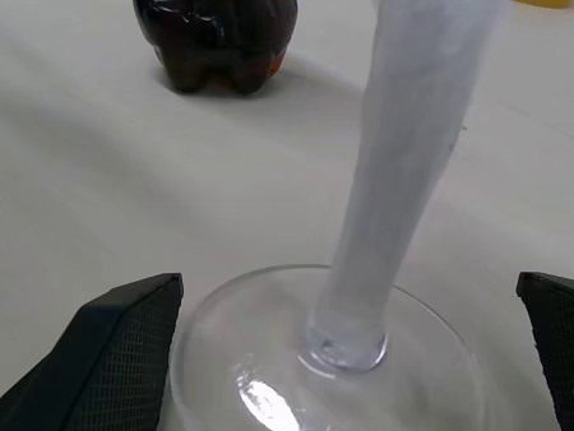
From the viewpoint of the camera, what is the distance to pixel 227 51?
0.699 ft

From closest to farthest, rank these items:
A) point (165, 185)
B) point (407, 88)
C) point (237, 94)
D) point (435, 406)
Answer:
point (407, 88) < point (435, 406) < point (165, 185) < point (237, 94)

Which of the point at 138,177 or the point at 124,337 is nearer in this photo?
the point at 124,337

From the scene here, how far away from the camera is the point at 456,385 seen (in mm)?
109

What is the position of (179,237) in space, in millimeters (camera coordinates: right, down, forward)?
(-32, 7, 148)

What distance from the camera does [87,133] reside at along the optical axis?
19.5 centimetres

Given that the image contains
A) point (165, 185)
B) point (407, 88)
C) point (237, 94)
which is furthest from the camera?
point (237, 94)

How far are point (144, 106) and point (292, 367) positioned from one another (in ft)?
0.498

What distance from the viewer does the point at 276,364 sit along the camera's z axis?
0.108 meters

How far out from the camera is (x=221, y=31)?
20.8 centimetres

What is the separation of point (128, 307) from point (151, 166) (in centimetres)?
11.7

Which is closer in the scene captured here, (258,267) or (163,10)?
(258,267)

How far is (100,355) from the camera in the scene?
6.4cm

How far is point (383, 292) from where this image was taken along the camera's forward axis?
0.093 meters

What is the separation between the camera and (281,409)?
0.328 feet

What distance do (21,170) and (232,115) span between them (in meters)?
0.091

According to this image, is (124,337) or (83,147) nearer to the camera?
(124,337)

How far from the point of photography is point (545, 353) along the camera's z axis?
8.8 cm

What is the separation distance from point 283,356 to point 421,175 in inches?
2.19

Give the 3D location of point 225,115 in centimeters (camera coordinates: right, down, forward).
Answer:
(-2.7, -4.4, 22.5)

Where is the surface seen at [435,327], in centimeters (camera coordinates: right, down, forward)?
(3.6, 2.7, 12.0)

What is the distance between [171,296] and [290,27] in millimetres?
169

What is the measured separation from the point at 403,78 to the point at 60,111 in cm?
17.7
